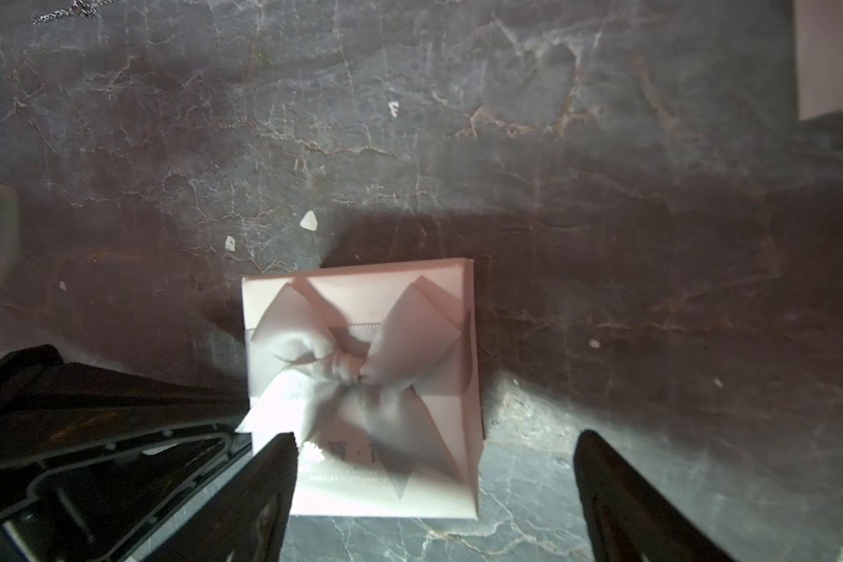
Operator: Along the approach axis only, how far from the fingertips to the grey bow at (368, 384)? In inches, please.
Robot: 0.5 inches along the approach axis.
